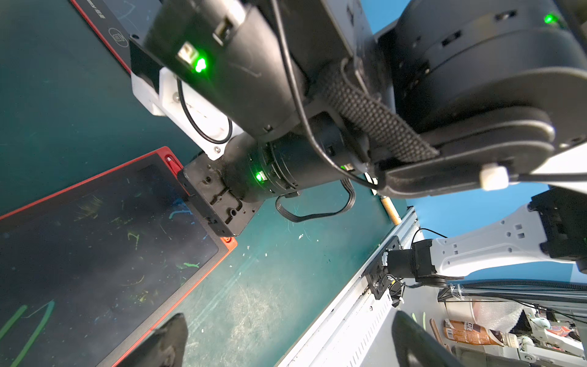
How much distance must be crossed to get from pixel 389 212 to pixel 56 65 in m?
0.63

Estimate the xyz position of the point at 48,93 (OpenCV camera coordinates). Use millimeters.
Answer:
(-221, -89, 187)

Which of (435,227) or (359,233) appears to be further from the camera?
(435,227)

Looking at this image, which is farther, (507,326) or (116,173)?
(507,326)

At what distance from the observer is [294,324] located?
30.7 cm

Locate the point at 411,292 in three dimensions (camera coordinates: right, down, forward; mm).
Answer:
(333, 247, 563)

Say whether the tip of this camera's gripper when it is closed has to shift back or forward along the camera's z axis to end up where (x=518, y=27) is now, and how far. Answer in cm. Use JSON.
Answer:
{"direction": "back", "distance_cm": 2.6}

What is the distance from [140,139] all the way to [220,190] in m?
0.14

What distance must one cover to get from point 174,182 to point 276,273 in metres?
0.18

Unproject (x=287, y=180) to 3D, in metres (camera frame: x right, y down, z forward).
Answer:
(-0.002, -0.010, 0.140)

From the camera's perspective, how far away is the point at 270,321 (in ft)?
0.93

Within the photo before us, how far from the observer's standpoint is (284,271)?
0.31 metres

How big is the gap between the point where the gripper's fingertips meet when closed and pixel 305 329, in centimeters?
26.6

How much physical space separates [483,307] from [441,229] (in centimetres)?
26.1

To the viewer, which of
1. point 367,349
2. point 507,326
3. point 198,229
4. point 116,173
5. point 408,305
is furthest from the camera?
point 507,326

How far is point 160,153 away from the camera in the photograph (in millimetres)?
235

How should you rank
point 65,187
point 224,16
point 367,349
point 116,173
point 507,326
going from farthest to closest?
point 507,326 → point 367,349 → point 116,173 → point 65,187 → point 224,16

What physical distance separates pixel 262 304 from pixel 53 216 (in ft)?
0.76

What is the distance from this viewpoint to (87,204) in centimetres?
18.9

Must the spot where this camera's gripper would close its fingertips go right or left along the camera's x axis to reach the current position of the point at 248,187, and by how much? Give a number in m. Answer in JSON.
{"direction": "left", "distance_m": 0.033}

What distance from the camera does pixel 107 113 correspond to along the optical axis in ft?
0.70

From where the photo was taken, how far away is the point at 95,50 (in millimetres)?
217

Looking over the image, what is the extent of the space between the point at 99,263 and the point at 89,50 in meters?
0.20

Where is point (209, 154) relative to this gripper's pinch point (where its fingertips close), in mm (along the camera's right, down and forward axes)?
(-62, -81, 64)

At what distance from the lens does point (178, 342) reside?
0.08m

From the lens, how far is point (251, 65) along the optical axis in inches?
3.18

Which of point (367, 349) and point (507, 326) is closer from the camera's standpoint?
point (367, 349)
